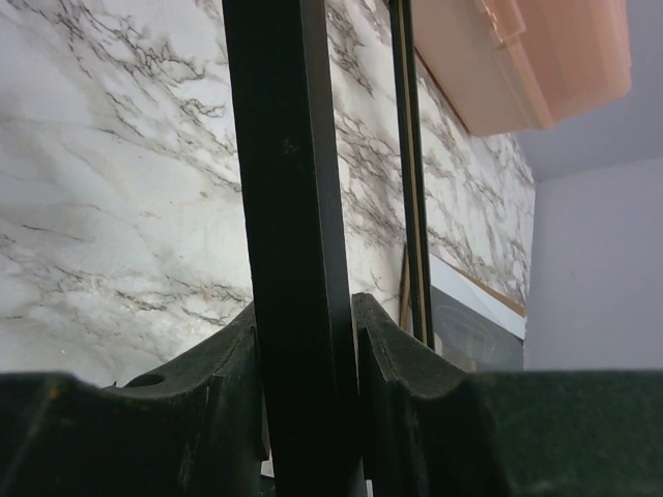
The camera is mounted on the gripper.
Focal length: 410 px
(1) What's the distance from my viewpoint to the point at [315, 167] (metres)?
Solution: 0.102 m
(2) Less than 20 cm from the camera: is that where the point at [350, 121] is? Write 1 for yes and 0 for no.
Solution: 0
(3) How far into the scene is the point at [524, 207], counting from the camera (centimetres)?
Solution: 84.2 cm
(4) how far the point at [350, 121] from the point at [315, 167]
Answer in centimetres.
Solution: 32.6 cm
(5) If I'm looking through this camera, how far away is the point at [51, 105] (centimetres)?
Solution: 21.1 cm
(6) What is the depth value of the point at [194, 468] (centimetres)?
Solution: 6.3 cm
